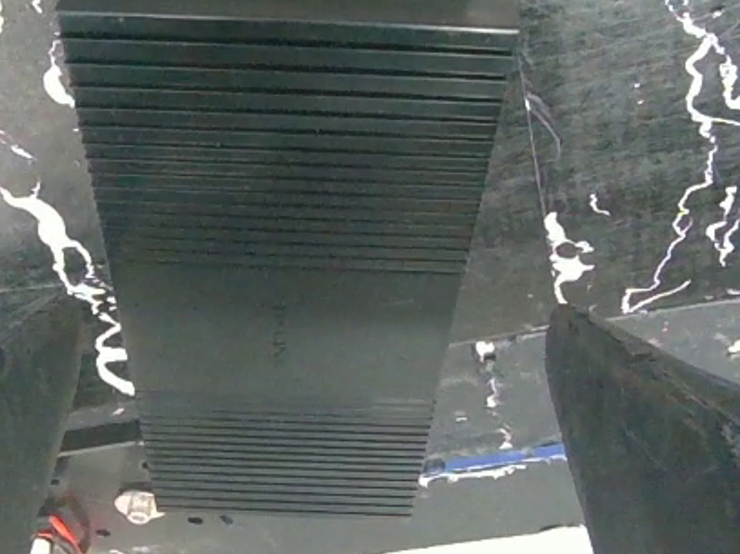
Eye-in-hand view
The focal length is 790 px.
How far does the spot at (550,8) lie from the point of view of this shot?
About 16.3 centimetres.

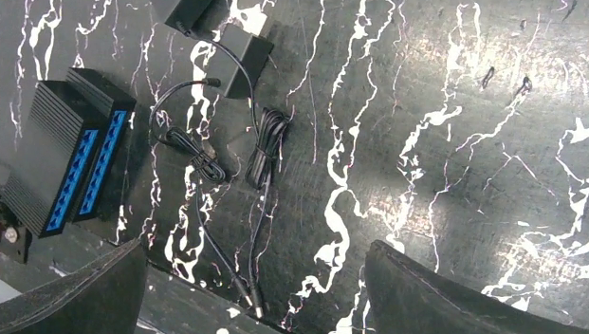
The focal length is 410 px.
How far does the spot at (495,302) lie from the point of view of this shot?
About 9.1 centimetres.

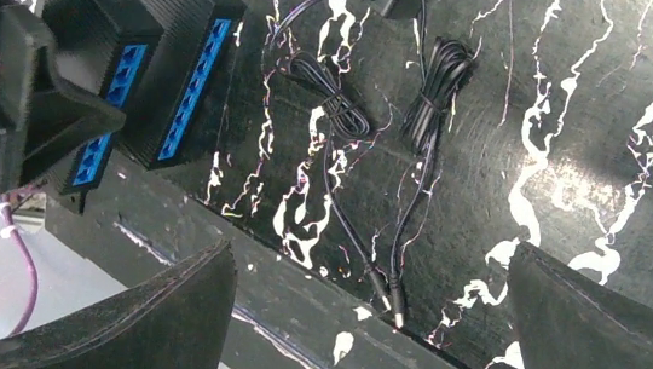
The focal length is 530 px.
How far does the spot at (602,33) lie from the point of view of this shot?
About 23.5 centimetres.

